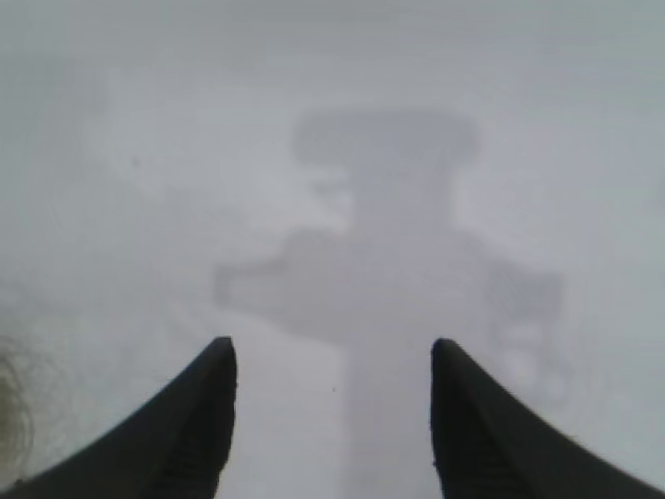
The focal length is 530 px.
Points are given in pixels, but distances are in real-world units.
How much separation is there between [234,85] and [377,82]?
0.07 metres

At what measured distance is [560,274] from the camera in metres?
0.24

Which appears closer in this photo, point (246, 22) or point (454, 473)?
point (454, 473)

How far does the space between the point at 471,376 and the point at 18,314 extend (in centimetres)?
25.3

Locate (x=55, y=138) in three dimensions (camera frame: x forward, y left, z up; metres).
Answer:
(0.263, 0.137, 0.049)

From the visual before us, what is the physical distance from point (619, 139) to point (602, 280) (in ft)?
0.21

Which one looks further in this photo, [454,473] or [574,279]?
[574,279]

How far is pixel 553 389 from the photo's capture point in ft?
0.83

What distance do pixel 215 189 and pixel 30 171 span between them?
0.09 m

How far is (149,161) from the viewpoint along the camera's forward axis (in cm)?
25.9

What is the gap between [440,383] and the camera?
11.1 cm

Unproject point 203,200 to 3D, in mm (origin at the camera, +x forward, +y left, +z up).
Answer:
(258, 64, 19)

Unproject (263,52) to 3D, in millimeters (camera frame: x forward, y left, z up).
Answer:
(251, 34, 87)

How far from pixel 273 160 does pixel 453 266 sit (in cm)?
9.8

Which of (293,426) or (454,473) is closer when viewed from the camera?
(454,473)

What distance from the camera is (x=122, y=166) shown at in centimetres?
26.1

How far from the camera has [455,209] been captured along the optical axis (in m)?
0.25

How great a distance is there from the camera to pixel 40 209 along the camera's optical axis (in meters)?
0.27

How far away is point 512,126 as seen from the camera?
24.2 centimetres

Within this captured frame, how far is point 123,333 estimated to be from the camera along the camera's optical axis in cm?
26.7
